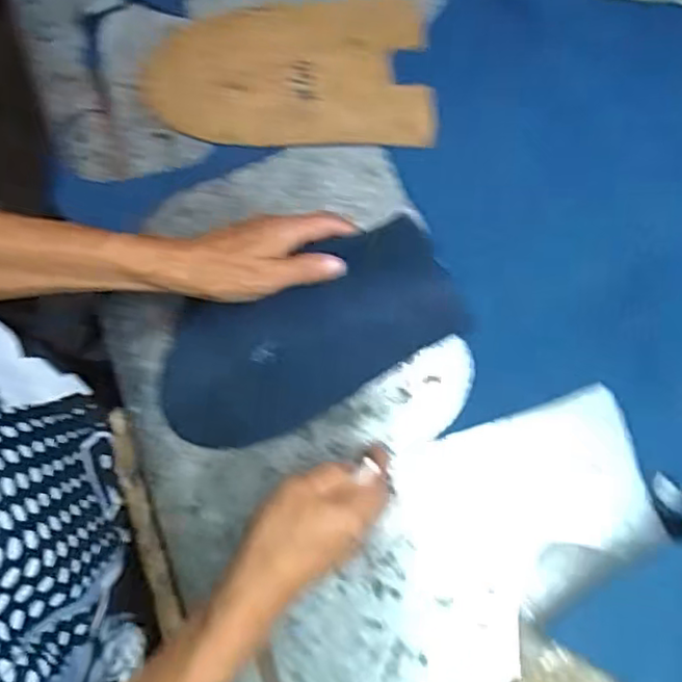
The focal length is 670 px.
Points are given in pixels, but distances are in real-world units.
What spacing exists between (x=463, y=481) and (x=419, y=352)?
112 millimetres

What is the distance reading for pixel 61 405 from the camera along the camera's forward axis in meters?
0.451

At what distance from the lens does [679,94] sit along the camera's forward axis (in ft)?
2.141

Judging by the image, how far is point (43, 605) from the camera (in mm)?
367

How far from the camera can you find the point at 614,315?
64.2 cm

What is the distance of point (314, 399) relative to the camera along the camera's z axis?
567 mm

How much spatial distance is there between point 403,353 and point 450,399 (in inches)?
2.14

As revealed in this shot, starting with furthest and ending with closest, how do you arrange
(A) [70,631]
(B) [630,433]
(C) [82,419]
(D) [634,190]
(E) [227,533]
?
(D) [634,190] > (B) [630,433] > (E) [227,533] > (C) [82,419] > (A) [70,631]

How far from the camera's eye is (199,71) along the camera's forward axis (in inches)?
23.22

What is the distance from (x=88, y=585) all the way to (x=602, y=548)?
0.403 m

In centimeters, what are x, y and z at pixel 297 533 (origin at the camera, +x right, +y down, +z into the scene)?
(-2.9, 12.4, 44.4)

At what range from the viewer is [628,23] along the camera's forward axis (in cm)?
64.8

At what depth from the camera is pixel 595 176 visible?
26.10 inches

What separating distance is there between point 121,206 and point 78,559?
303mm

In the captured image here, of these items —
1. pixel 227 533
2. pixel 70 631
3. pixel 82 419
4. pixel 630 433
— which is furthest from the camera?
pixel 630 433

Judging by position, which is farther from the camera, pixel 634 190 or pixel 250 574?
pixel 634 190

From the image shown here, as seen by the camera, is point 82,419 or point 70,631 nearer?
point 70,631

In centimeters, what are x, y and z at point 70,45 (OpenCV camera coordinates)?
(-24.5, -26.7, 58.3)

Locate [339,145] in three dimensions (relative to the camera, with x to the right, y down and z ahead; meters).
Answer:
(-0.002, -0.176, 0.596)

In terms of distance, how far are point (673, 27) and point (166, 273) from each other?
543 mm

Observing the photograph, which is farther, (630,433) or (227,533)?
(630,433)

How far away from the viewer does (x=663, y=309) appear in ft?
2.098

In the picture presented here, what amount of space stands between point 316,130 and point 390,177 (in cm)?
7.9
